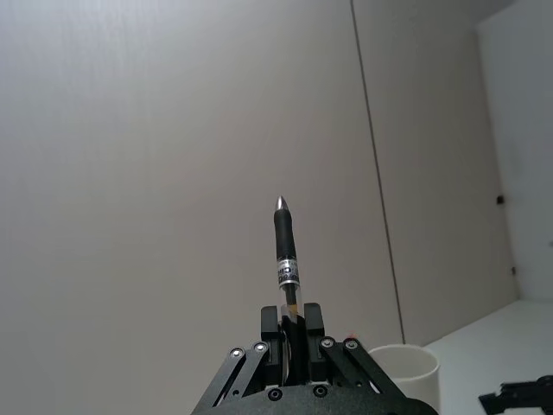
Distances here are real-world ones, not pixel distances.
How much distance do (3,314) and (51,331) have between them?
50mm

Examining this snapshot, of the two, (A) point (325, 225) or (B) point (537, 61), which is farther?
(B) point (537, 61)

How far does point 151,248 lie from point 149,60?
0.832 ft

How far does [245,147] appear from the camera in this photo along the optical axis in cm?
52.2

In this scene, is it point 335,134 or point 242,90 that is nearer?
point 242,90

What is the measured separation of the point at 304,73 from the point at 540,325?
27.22 inches

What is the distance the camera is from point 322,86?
0.600 meters

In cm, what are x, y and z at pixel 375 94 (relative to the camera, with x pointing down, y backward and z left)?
(-20.8, -65.7, -18.9)

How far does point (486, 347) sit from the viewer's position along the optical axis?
613 mm

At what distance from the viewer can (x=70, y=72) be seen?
0.410 metres

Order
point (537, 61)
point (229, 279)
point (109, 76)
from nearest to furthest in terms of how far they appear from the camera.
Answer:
1. point (109, 76)
2. point (229, 279)
3. point (537, 61)

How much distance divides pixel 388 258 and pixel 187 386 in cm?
41.0

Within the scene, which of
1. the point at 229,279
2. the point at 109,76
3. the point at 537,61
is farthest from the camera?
the point at 537,61

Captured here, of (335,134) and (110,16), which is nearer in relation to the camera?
(110,16)

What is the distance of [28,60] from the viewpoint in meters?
0.388

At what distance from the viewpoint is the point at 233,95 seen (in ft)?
1.698

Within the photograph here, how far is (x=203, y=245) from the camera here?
1.570ft

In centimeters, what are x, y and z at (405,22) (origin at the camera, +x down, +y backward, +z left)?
(-37.8, -71.1, -26.9)

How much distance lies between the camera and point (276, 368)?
143 millimetres

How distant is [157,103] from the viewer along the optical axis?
1.516 ft

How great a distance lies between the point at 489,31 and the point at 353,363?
0.953 meters

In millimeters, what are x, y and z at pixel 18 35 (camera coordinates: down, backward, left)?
(-190, -386, 296)

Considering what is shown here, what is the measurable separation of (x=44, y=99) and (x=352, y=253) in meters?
0.503
